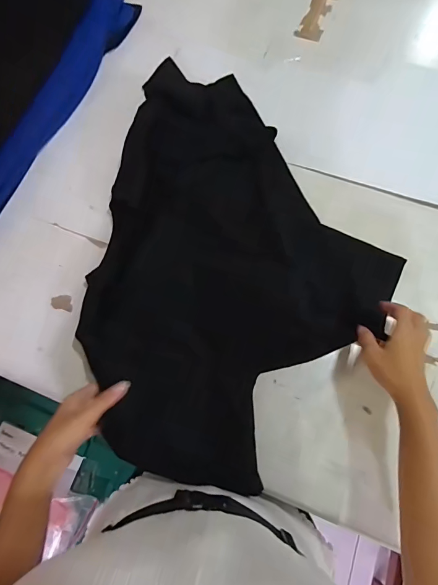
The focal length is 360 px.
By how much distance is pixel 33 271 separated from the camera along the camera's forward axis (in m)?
0.530

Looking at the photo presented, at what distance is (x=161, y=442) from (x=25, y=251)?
0.345m

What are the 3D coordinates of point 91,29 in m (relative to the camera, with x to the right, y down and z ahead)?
(-0.223, -0.459, 0.630)

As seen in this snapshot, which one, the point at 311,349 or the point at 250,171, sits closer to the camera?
the point at 311,349

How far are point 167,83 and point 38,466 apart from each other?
55.5cm

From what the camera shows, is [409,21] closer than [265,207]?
No

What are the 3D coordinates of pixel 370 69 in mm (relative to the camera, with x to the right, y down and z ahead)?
(267, -394, 633)

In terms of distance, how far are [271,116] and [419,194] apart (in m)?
0.262

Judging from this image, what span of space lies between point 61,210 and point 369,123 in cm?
51.4

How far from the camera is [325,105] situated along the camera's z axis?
0.608 m

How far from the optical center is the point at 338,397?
0.453 m

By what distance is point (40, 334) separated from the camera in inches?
19.44

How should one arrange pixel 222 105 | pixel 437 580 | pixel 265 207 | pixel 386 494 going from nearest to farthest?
pixel 437 580
pixel 386 494
pixel 265 207
pixel 222 105

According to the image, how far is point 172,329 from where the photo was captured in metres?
0.472

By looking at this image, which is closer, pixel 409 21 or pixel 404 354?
pixel 404 354

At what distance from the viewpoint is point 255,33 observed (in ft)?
2.176

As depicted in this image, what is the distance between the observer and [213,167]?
540mm

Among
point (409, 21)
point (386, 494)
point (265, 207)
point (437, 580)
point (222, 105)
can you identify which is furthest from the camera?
point (409, 21)

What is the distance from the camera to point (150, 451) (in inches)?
17.17

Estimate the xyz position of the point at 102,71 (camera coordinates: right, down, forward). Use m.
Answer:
(-0.209, -0.395, 0.647)

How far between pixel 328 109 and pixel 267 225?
0.267m

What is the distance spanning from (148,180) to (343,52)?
43.7 centimetres

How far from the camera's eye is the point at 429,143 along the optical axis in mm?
564
